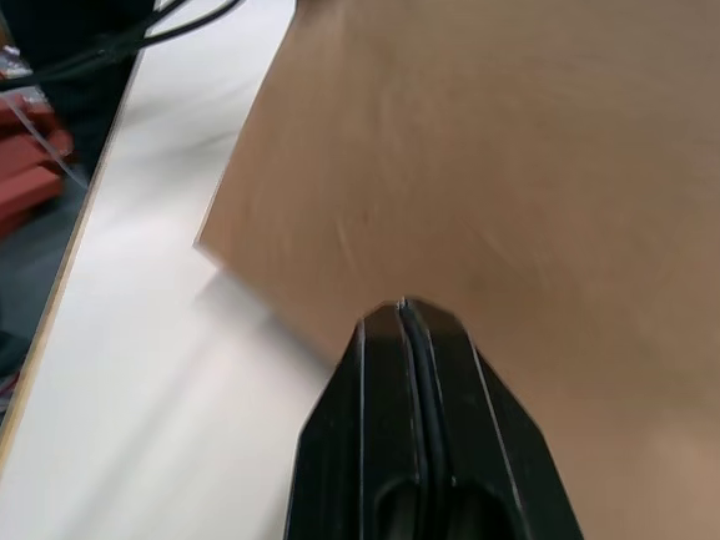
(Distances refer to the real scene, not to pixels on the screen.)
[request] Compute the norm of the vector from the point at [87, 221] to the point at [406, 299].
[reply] 0.216 m
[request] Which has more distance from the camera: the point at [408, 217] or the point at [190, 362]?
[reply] The point at [190, 362].
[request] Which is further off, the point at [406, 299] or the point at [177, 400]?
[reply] That's the point at [177, 400].
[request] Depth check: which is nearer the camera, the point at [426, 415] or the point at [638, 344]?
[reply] Should be the point at [426, 415].
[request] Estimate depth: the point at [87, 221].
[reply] Depth: 0.248 m.
